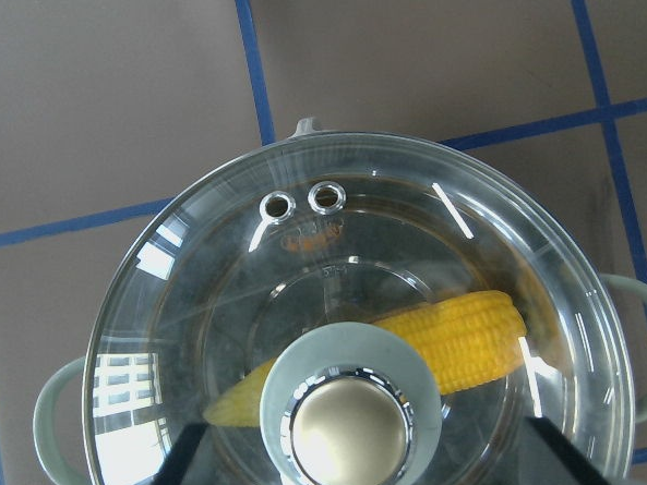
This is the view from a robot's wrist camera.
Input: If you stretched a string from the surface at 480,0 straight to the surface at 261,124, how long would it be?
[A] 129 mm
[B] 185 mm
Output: B
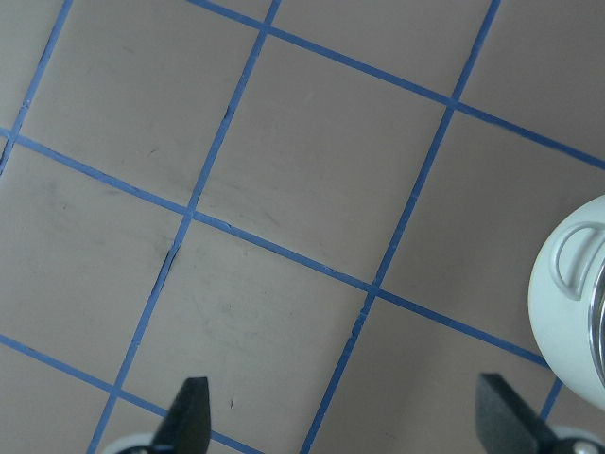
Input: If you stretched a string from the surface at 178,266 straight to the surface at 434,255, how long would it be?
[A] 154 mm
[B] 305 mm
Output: B
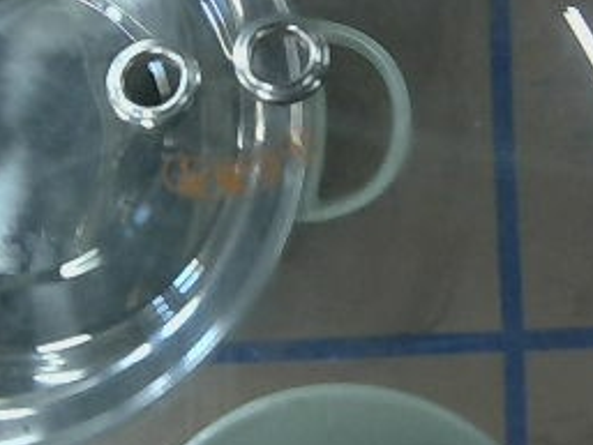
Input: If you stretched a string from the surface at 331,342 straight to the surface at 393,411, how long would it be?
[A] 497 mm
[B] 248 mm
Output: B
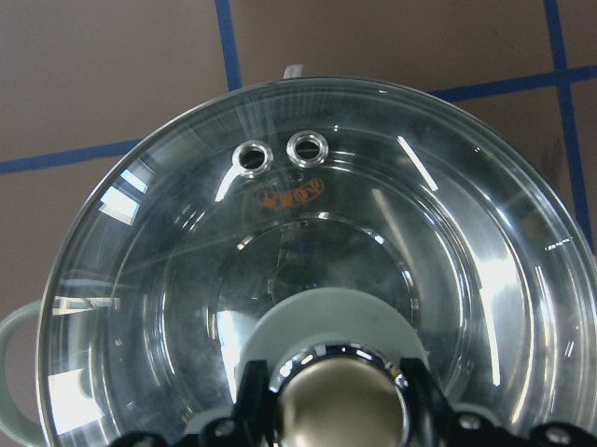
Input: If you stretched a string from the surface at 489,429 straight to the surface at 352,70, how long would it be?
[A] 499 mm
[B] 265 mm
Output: B
